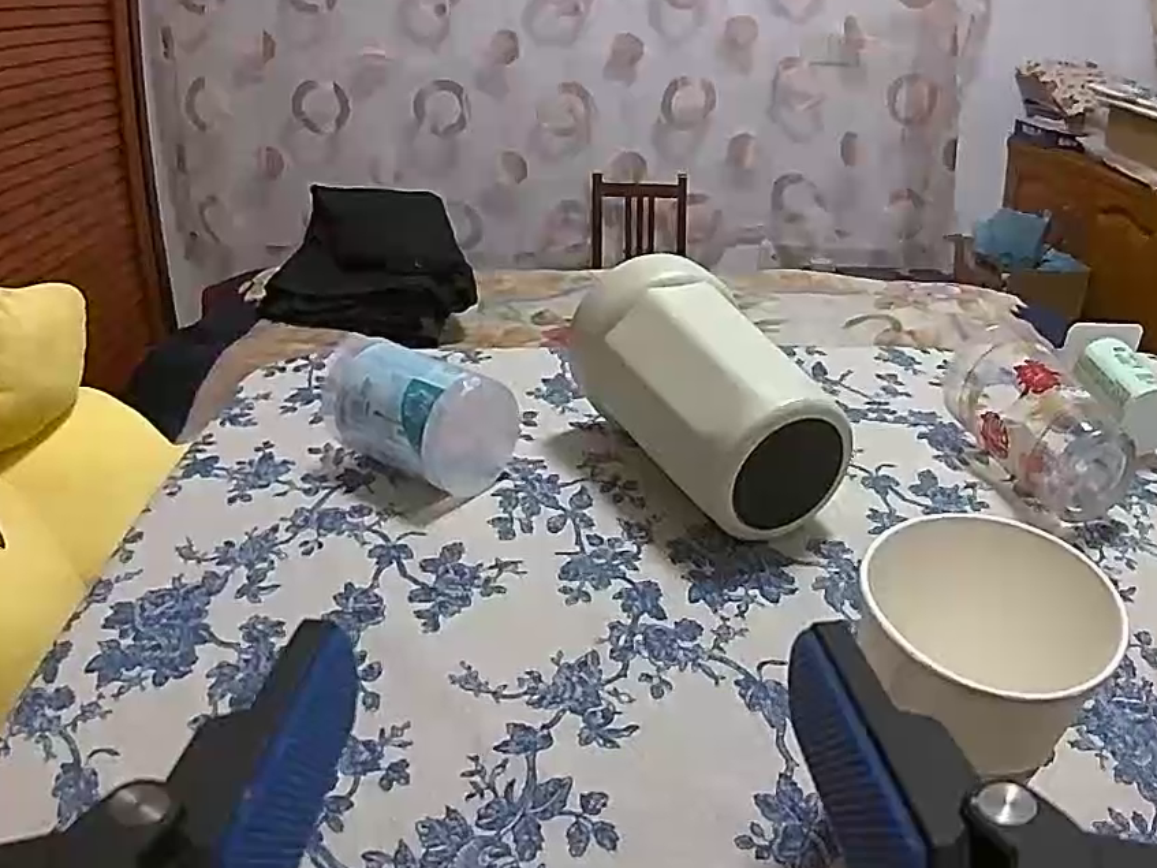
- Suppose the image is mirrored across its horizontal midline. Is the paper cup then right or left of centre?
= right
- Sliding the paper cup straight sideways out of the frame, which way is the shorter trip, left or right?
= right
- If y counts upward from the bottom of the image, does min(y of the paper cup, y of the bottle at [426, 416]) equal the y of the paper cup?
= yes
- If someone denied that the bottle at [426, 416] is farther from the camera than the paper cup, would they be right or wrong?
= wrong
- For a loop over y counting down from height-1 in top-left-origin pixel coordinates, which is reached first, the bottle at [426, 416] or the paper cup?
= the paper cup
